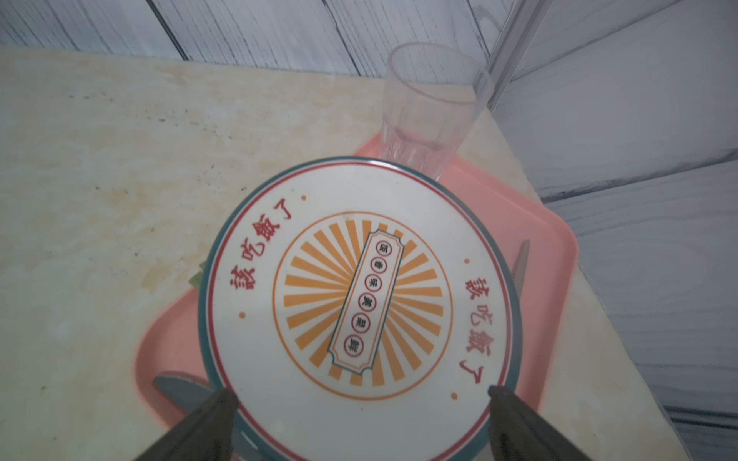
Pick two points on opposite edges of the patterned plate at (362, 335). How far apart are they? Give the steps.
Physical span ≈ 19.8 cm
Edges: (199, 309), (518, 308)
Span in the image = √((518 − 199)² + (309 − 308)²) = 319 px
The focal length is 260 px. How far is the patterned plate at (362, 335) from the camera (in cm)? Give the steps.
Distance from the camera = focal length × physical span / span in the image = 260 × 19.8 / 319 = 16.1 cm
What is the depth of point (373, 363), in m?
0.159
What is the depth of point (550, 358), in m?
0.184
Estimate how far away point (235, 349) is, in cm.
13.9
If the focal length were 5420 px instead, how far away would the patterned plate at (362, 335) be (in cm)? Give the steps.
Distance from the camera = focal length × physical span / span in the image = 5420 × 19.8 / 319 = 336.4 cm
